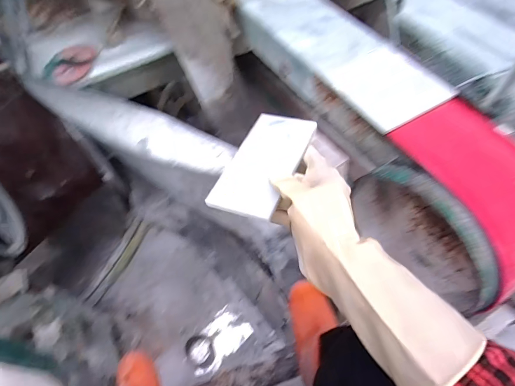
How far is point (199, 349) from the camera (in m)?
1.023
